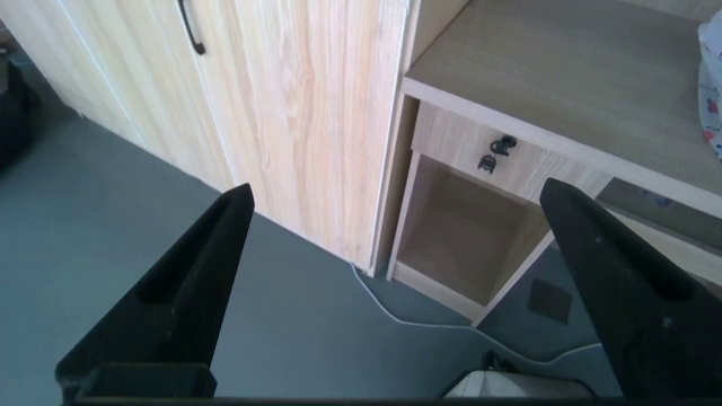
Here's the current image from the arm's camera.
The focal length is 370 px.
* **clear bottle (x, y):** Clear bottle not visible
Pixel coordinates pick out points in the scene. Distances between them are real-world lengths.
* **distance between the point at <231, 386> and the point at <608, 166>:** 85.8 centimeters
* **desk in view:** YES
